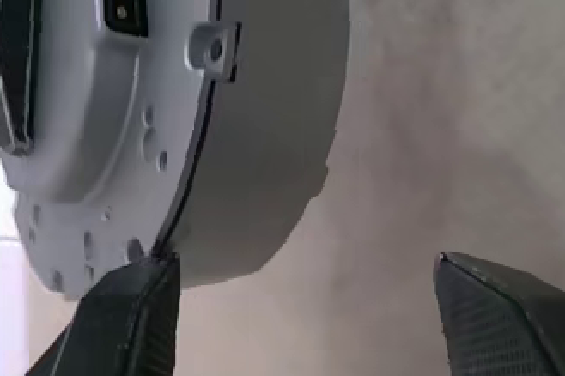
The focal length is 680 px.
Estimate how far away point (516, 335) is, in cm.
7.3
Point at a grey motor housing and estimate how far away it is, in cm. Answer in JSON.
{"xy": [182, 139], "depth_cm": 9.3}
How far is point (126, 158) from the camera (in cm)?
10.5
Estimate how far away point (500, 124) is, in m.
0.17
